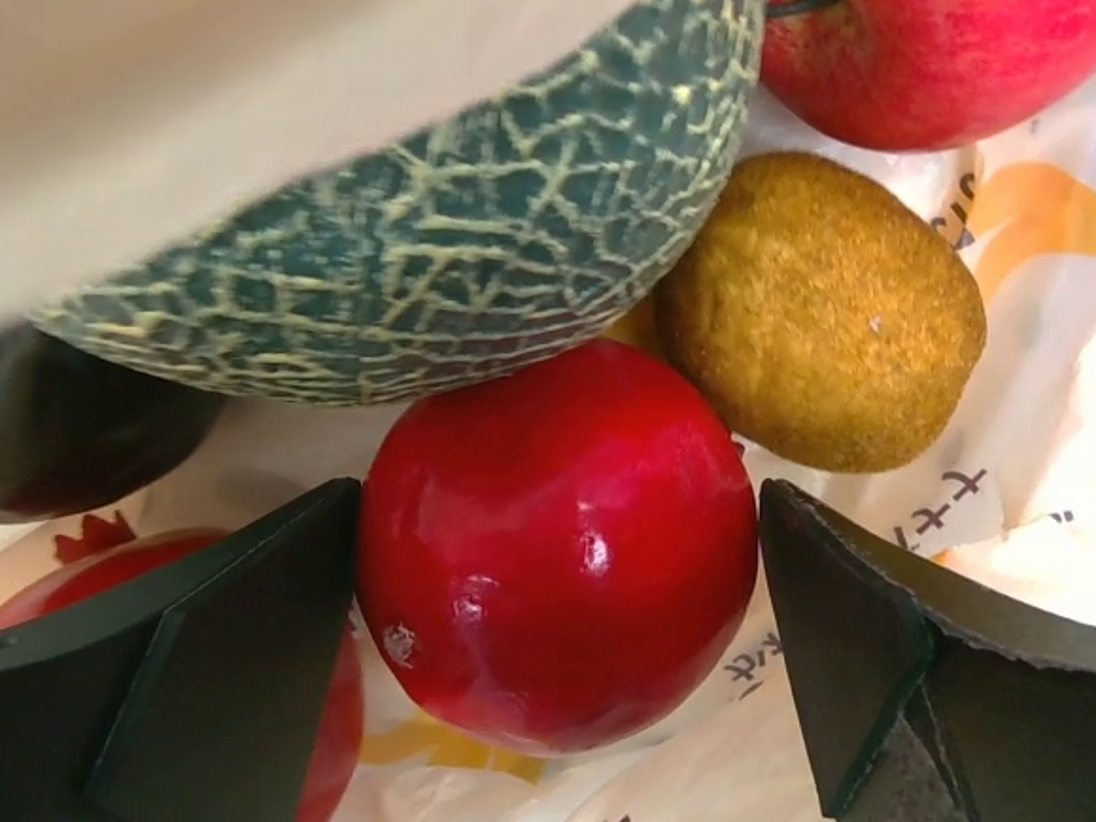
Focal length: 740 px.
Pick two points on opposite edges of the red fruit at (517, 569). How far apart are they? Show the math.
Physical size ≈ 6.9 cm
Edge pixels: (367, 622), (751, 489)
Size in pixels = √((751 − 367)² + (622 − 489)²) = 406 px
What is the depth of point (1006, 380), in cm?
16.9
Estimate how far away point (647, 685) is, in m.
0.117
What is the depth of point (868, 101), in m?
0.128
